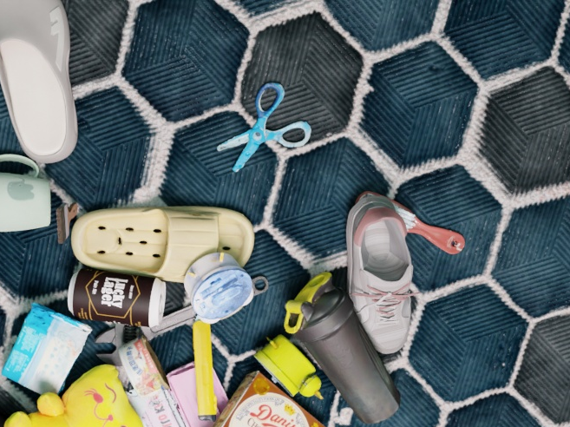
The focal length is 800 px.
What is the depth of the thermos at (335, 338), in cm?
112.9
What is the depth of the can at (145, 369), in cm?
112.7
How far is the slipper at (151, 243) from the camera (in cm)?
111.7
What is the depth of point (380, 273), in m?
1.062
